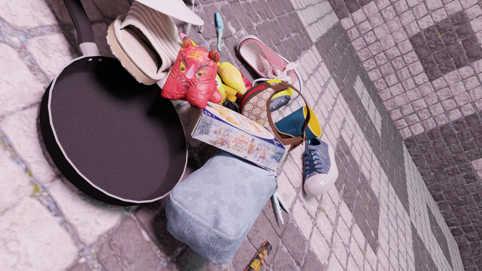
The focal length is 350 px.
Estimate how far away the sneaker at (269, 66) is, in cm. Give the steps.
Edge pixels: (236, 47), (302, 88)
Actual size across the line of sight ≈ 20.2 cm
Apparent size = √((302 − 236)² + (88 − 47)²) = 78 px
Depth = focal length × actual size / apparent size = 350 × 20.2 / 78 = 90.6 cm
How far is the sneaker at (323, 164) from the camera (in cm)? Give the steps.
Edge pixels: (316, 138), (316, 196)
Actual size across the line of sight ≈ 15.6 cm
Apparent size = 196 − 138 = 58 px
Depth = focal length × actual size / apparent size = 350 × 15.6 / 58 = 94.1 cm
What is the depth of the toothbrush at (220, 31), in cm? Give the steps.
Edge pixels: (218, 12), (221, 51)
Actual size across the line of sight ≈ 9.5 cm
Apparent size = √((221 − 218)² + (51 − 12)²) = 39 px
Depth = focal length × actual size / apparent size = 350 × 9.5 / 39 = 85.3 cm
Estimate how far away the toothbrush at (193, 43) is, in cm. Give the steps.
Edge pixels: (179, 33), (220, 63)
Actual size across the line of sight ≈ 10.4 cm
Apparent size = √((220 − 179)² + (63 − 33)²) = 51 px
Depth = focal length × actual size / apparent size = 350 × 10.4 / 51 = 71.4 cm
